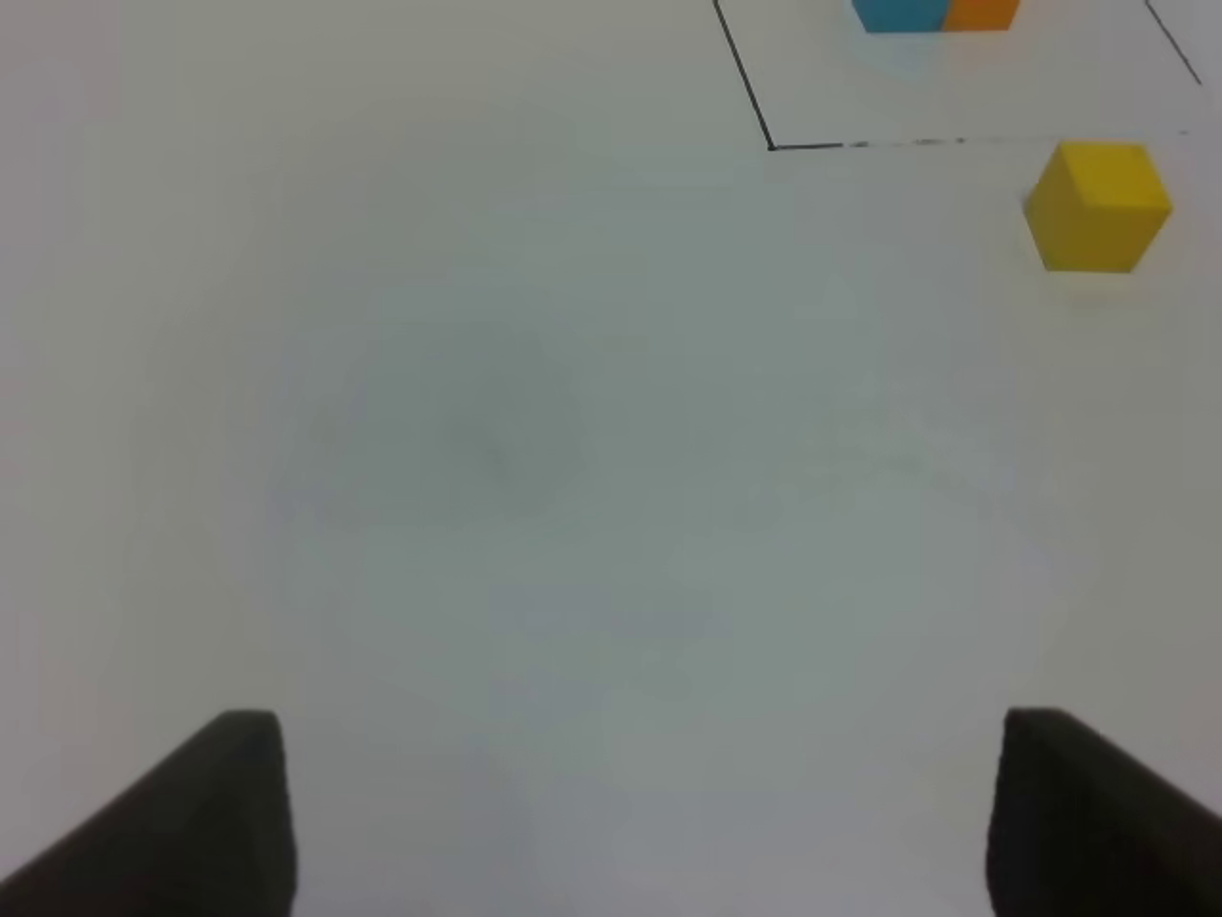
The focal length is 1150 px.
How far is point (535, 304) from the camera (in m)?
0.454
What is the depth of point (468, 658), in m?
0.362
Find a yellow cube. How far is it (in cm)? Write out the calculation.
Position in the image: (1096, 205)
Endpoints: (1026, 207), (1171, 207)
Size in pixels = 1171 - 1026 = 145 px
Real size ≈ 5.9 cm
Depth = focal length * real size / size in pixels = 1150 * 5.9 / 145 = 46.8 cm
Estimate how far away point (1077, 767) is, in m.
0.105
